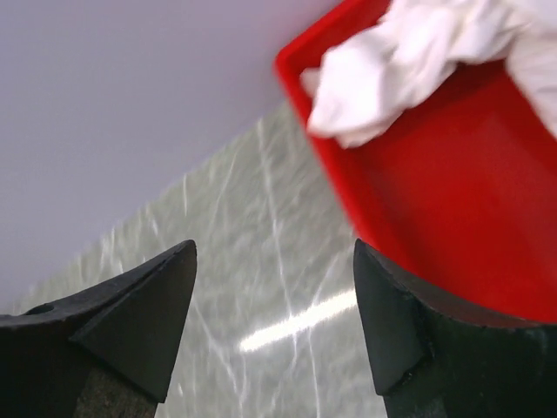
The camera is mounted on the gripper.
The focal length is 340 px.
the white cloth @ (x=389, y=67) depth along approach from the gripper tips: 222 mm.
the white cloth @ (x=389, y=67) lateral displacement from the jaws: 100 mm right.
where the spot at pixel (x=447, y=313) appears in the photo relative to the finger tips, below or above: Below.
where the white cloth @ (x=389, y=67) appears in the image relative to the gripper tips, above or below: Above.
